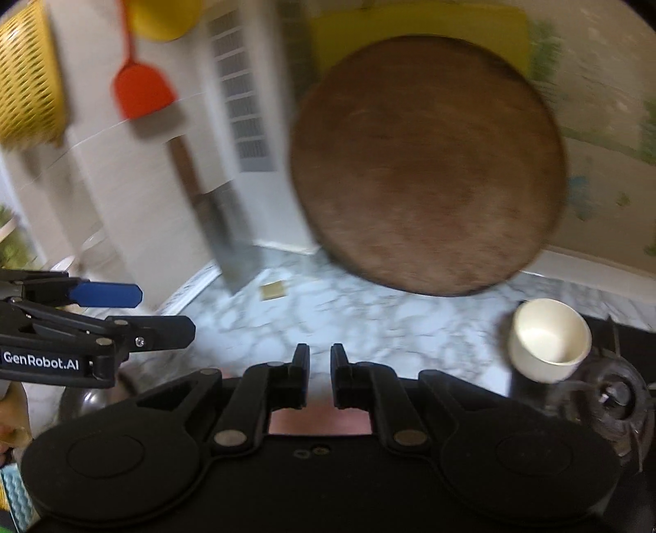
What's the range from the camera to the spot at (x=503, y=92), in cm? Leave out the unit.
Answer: 24.1
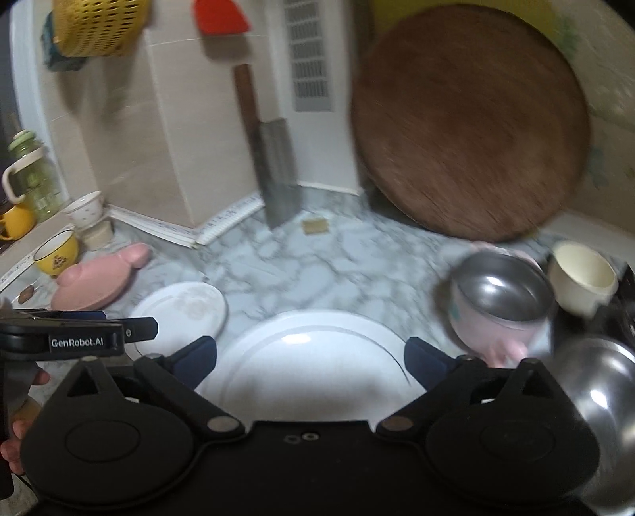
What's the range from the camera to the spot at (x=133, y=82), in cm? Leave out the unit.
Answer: 30.9
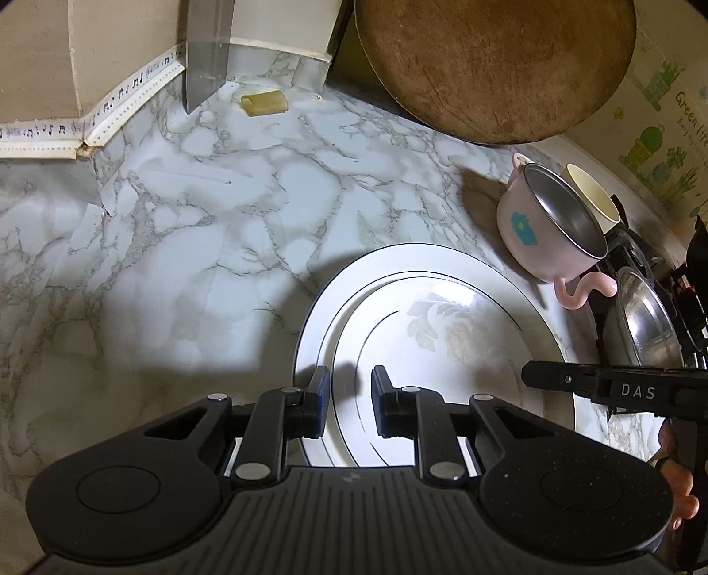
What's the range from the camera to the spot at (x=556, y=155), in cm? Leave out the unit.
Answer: 53.7
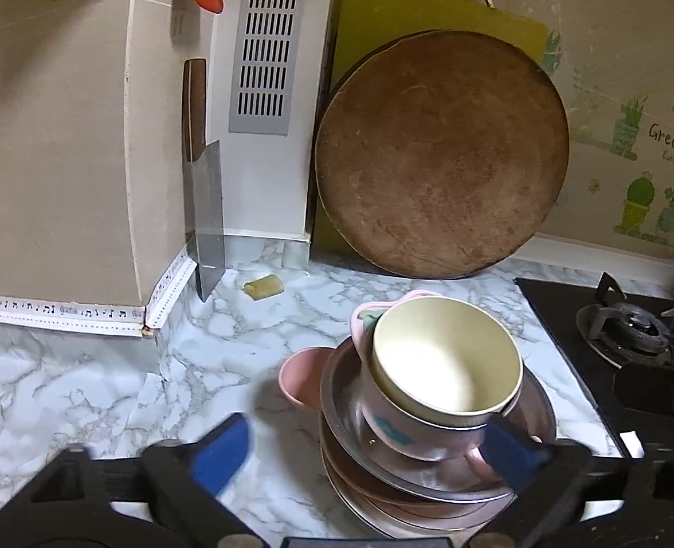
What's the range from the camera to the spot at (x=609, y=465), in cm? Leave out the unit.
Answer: 7.6
